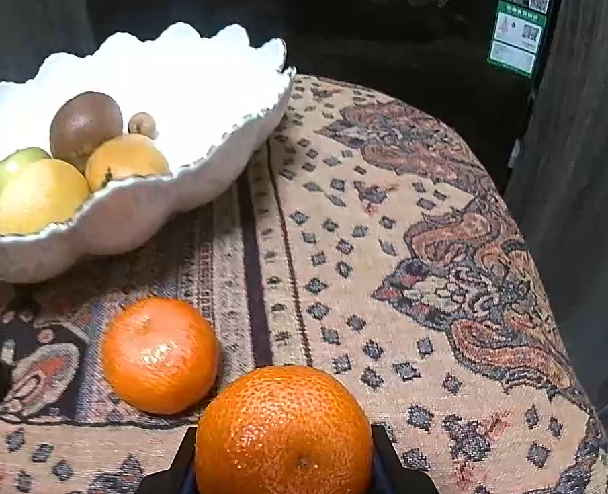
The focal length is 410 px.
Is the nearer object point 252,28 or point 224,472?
point 224,472

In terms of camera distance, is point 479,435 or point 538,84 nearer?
point 479,435

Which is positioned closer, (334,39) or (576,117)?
(576,117)

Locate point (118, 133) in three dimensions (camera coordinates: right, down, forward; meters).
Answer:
(-0.124, -0.083, 0.258)

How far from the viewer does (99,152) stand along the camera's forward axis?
0.717 feet

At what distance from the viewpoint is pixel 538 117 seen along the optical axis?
1.147 feet

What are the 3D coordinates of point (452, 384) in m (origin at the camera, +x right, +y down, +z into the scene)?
(0.063, 0.055, 0.158)

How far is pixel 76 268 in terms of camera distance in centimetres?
21.2

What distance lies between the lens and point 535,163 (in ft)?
1.25

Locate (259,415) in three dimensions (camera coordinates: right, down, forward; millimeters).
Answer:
(-10, 38, 87)

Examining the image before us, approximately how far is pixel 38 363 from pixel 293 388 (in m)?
0.15

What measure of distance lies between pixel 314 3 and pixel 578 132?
29.1cm

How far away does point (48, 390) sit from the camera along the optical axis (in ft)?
0.51

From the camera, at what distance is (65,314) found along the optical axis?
7.42 inches

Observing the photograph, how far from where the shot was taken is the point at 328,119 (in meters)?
0.32

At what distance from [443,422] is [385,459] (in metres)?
0.07

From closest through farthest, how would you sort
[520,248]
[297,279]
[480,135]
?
[297,279] < [520,248] < [480,135]

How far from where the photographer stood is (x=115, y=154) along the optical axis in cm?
21.3

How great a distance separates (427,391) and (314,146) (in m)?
0.19

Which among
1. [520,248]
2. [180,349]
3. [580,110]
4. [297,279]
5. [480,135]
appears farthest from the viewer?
[480,135]

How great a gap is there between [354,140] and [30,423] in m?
0.27

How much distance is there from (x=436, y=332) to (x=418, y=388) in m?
0.03

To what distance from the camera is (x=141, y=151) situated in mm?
218
